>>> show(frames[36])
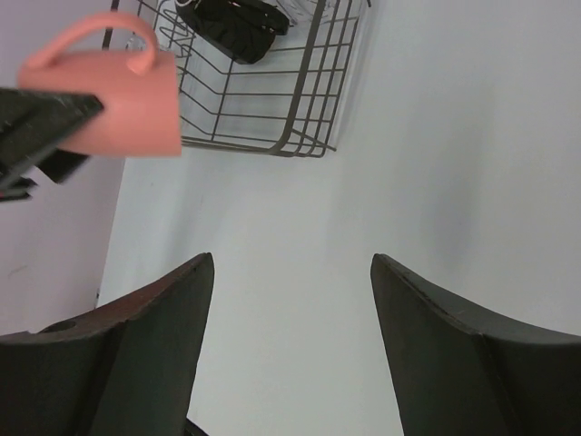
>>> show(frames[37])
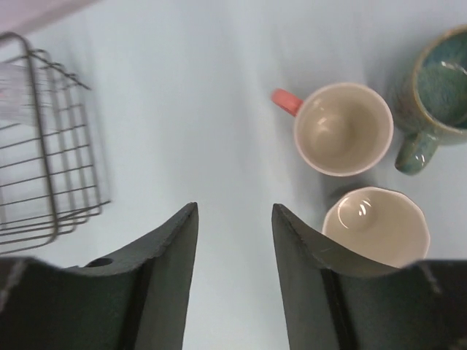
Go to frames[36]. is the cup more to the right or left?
Left

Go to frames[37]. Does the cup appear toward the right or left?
Right

